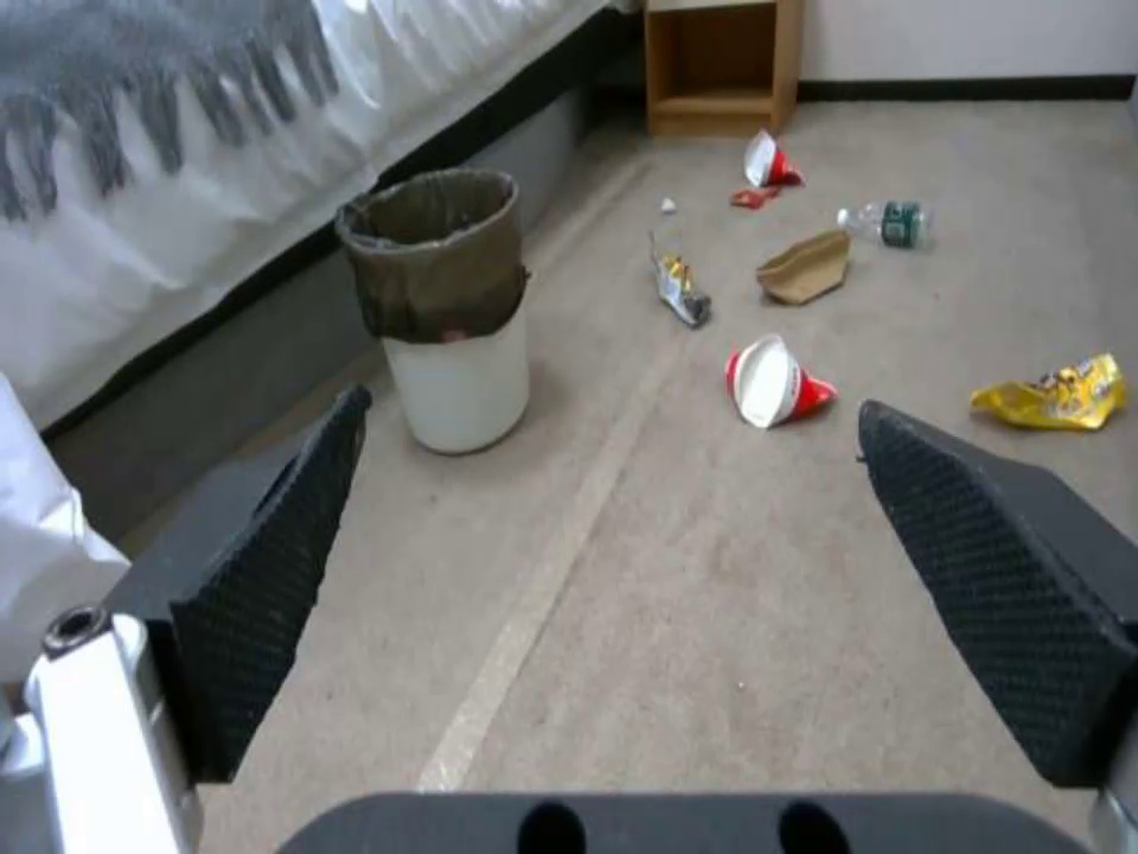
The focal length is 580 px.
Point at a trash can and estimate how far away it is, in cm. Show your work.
Position in the image: (448, 371)
Edges: (373, 335), (525, 288)
Size in pixels = √((525 − 373)² + (335 − 288)²) = 159 px
Actual size ≈ 21.4 cm
Distance = focal length × actual size / size in pixels = 580 × 21.4 / 159 = 78.1 cm
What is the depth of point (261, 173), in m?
0.788
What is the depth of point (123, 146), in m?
0.655
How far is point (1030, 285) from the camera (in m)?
0.977
